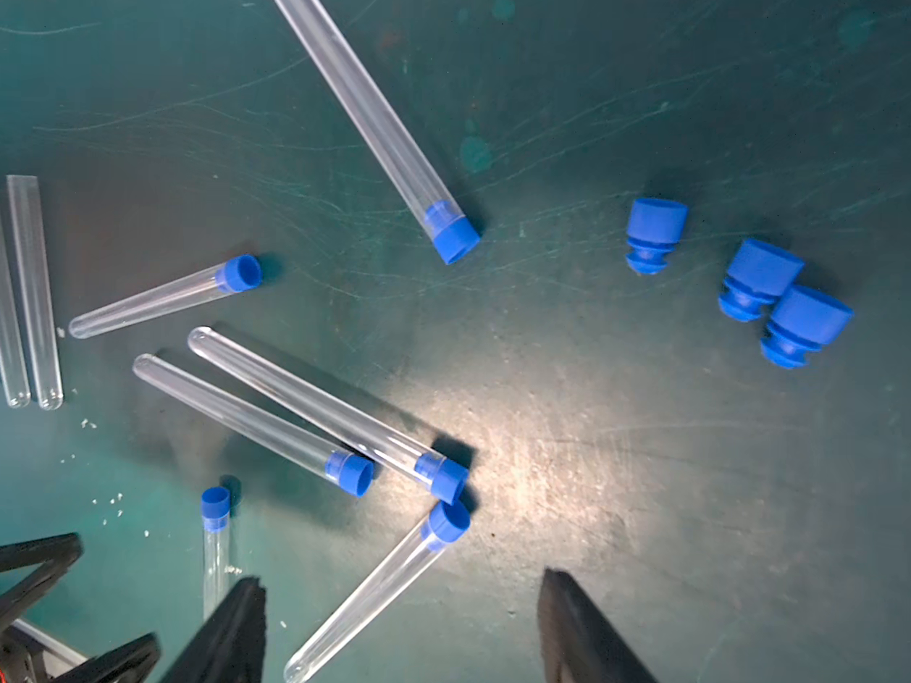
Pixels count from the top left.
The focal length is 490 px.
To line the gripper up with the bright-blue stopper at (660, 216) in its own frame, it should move 0.08 metres right and 0.05 metres up.
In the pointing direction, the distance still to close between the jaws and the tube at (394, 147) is 0.14 metres.
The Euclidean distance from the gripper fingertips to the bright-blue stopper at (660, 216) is 0.13 metres.
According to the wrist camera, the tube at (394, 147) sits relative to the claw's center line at 0.06 metres up.
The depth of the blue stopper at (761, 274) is 0.14 metres.
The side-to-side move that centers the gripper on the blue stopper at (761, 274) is 0.10 metres right.
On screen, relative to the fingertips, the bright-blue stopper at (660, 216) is higher.
